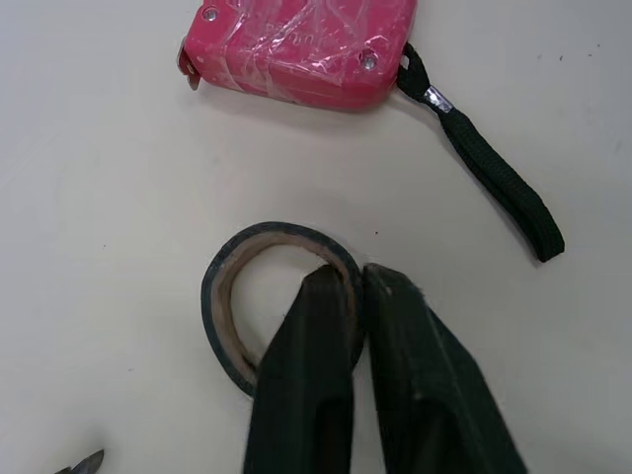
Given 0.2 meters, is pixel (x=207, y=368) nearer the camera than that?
yes
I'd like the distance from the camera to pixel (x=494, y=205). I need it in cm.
Close to 10.1 centimeters.
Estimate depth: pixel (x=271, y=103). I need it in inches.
Roughly 4.5 inches from the viewpoint.
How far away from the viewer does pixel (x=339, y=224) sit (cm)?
I'd say 10.4 centimeters.
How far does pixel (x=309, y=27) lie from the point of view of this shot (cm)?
Close to 10.0 centimeters.
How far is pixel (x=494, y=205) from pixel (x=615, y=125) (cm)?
Approximately 3.8 centimeters.
